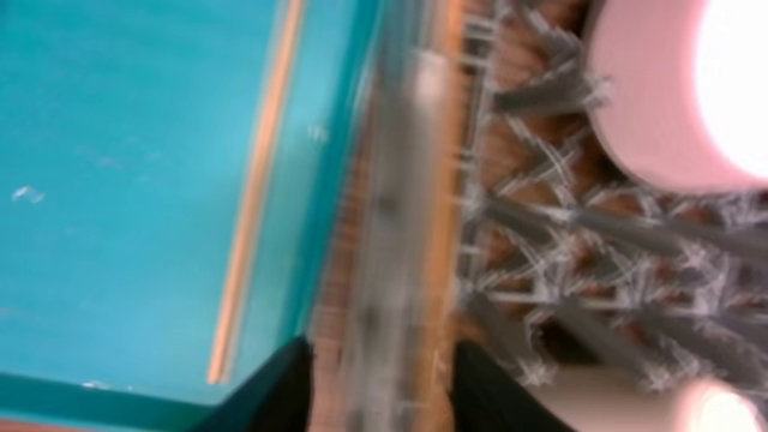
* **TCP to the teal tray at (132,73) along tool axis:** 13 cm.
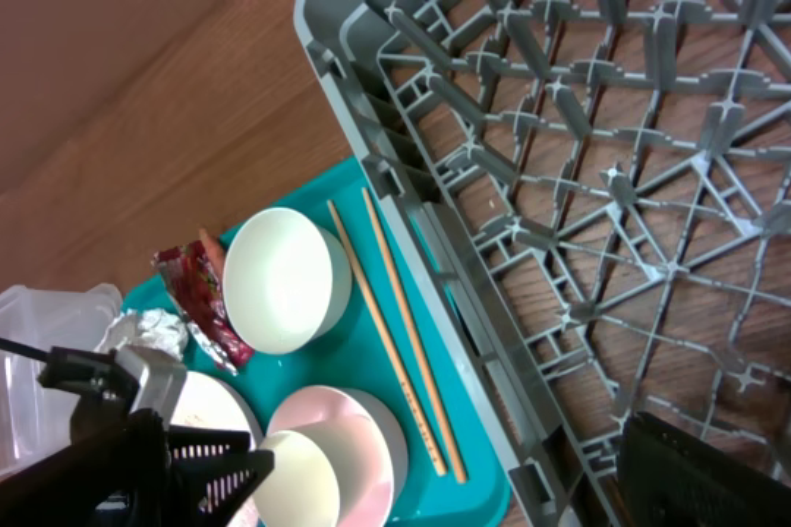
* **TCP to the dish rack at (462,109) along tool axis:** 28 cm.
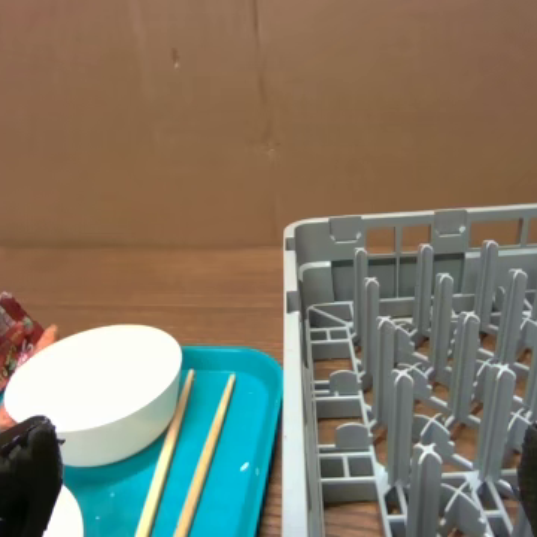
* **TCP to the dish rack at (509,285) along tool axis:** 26 cm.
